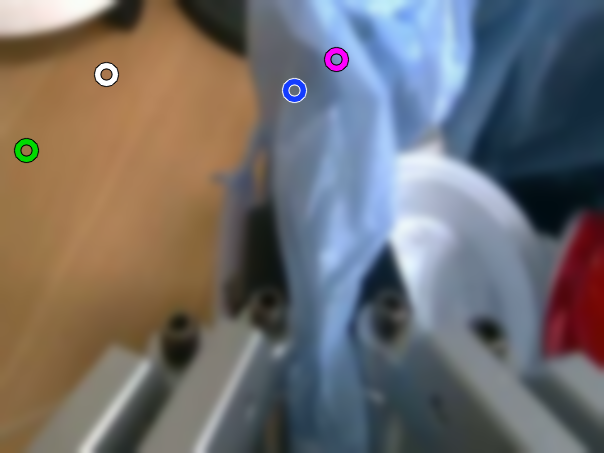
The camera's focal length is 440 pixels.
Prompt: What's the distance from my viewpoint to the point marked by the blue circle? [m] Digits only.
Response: 0.084

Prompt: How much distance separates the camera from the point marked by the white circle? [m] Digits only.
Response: 0.558

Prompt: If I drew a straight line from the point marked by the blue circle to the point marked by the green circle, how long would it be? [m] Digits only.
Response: 0.531

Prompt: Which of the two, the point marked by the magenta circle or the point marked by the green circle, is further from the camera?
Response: point marked by the green circle

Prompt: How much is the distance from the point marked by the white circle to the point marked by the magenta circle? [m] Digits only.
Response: 0.564

